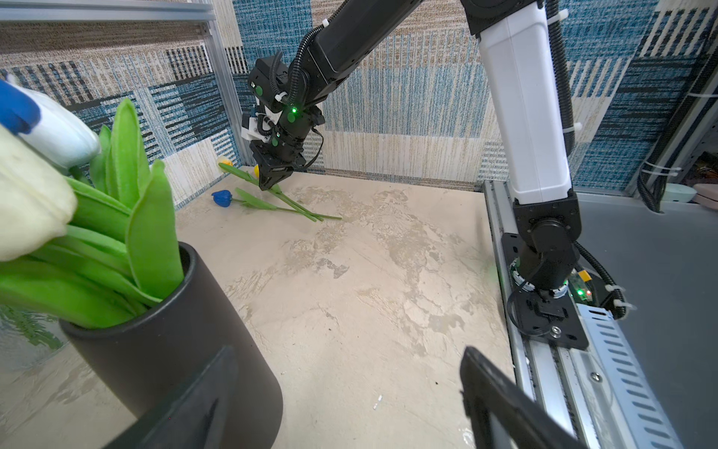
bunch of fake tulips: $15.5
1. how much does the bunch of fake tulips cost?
the bunch of fake tulips costs $15.5.
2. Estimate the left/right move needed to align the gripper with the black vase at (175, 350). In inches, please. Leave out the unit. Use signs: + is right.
-3.9
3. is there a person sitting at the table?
no, nobody's in view
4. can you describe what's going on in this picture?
a robot arm mounted on a metal rail is reaching down toward some artificial-looking tulips lying on a pale, marbled table. in the foreground there's a dark container holding more flowers with green leaves. woven blue and cream fabric hangs behind the table.
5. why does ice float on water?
ice floats because it's less dense than liquid water.
